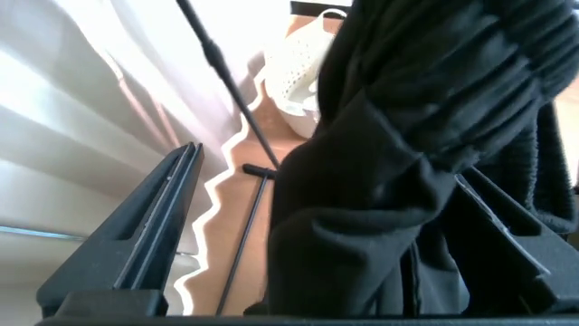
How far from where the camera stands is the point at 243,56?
1.328 meters

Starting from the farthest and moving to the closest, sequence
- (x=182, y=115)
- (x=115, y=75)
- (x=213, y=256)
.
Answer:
(x=213, y=256)
(x=182, y=115)
(x=115, y=75)

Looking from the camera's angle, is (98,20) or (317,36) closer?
(98,20)

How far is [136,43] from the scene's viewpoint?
2.613 feet

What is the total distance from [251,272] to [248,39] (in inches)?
40.16

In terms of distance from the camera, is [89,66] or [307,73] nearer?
[89,66]

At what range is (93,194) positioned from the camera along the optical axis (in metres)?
0.773

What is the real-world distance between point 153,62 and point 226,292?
0.913m

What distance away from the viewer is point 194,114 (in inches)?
44.05

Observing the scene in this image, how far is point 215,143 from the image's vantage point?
1.315m

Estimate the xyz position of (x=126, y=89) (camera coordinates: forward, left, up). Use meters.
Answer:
(0.802, 0.434, 0.203)

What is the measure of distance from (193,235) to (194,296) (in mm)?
253

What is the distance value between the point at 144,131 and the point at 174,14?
0.361 m

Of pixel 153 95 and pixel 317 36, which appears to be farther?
pixel 317 36

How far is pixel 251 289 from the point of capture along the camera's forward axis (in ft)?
3.956

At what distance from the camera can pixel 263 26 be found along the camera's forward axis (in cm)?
144.3

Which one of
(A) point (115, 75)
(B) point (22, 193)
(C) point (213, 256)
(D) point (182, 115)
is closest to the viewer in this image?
(B) point (22, 193)

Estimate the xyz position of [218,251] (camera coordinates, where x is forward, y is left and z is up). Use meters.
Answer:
(1.302, 0.297, -0.385)

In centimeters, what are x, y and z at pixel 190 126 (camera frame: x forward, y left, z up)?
(111.1, 35.9, 14.1)

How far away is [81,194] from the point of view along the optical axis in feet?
2.425

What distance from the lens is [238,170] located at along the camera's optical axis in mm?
1435

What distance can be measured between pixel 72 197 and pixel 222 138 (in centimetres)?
70.9

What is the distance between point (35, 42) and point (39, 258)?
0.466 meters
